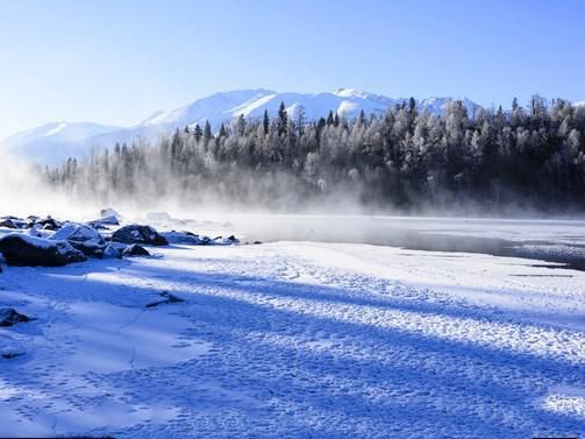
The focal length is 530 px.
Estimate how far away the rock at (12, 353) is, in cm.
862.5
